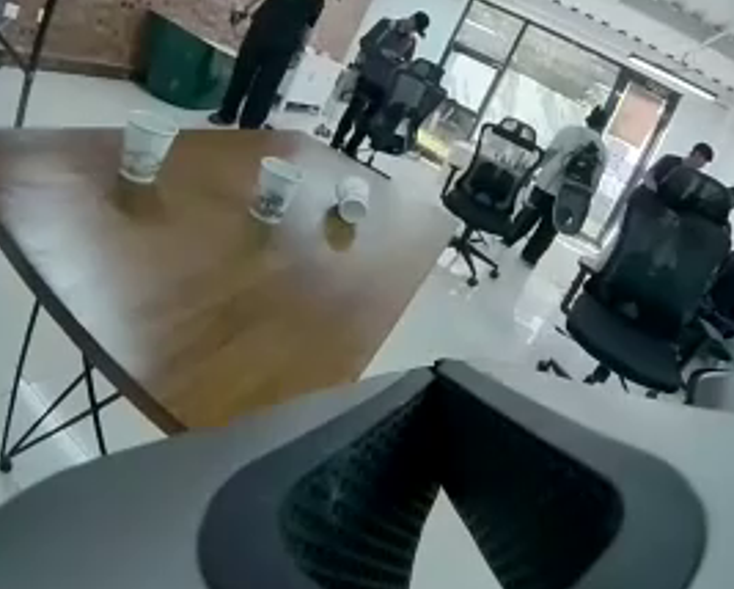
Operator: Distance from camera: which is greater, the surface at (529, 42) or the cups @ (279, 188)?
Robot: The surface at (529, 42) lies farther out.
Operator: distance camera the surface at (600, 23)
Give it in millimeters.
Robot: Depth: 3734 mm.
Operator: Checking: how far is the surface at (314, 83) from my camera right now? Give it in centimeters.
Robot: It's 465.8 cm away.
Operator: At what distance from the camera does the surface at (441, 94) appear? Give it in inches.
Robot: Somewhere near 124.6 in.
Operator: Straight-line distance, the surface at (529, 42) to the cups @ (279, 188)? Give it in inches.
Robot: Looks like 197.4 in.
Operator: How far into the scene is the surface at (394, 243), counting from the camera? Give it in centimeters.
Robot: It's roughly 84.1 cm from the lens.
